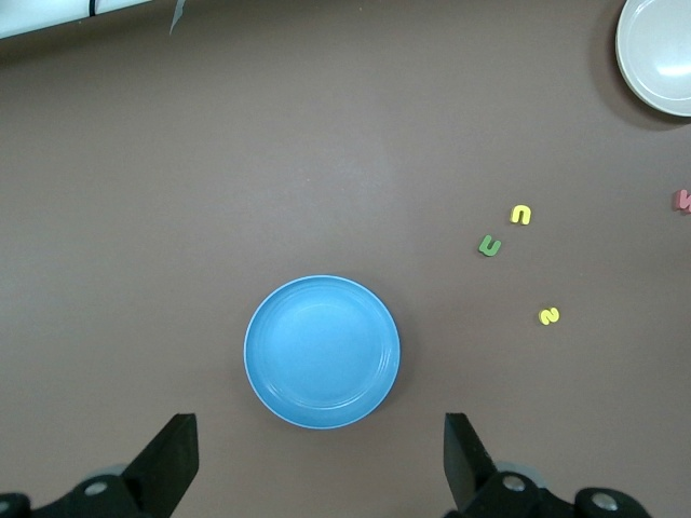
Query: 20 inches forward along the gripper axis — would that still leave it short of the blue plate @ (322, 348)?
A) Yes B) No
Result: B)
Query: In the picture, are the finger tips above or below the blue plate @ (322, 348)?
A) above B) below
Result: B)
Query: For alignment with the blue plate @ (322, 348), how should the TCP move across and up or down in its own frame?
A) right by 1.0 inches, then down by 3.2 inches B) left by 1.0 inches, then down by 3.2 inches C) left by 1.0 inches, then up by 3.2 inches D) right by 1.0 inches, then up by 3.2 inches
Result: B)
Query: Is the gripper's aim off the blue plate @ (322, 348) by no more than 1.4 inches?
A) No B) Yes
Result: A)
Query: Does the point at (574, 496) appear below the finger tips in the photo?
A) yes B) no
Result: A)
